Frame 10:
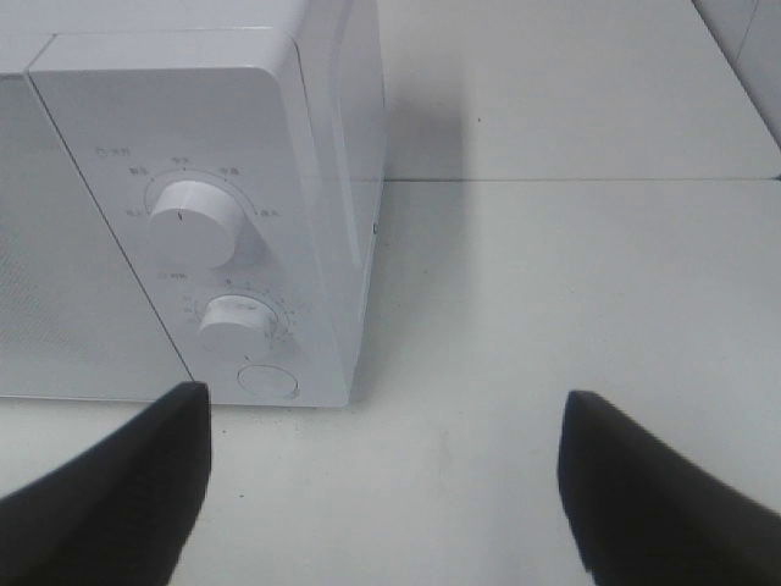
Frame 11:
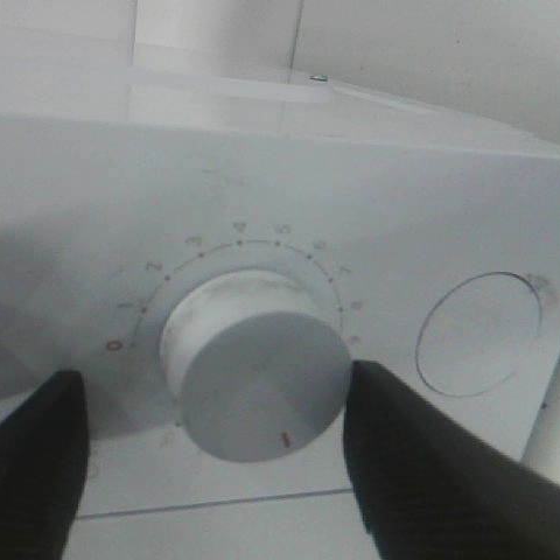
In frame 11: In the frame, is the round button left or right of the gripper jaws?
Right.
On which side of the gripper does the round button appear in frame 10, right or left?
Left.
